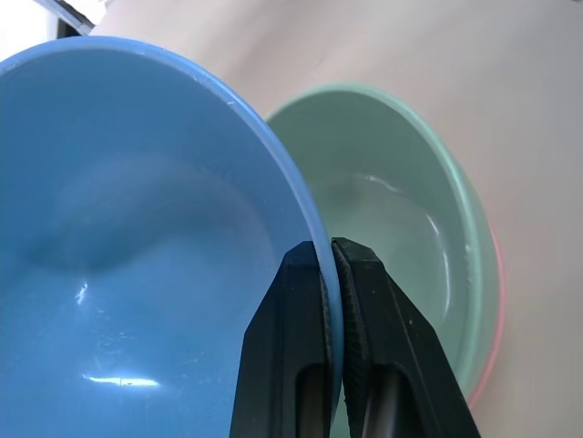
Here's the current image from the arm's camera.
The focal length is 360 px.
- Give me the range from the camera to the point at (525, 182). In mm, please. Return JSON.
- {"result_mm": 154}
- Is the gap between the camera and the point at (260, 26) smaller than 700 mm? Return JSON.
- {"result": true}
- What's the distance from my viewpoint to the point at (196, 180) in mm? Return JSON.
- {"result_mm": 119}
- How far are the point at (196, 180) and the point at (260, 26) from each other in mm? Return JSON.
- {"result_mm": 223}
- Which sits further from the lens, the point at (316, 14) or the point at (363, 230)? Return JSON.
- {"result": "point at (316, 14)"}
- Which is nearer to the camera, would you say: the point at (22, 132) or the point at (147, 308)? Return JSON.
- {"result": "point at (22, 132)"}
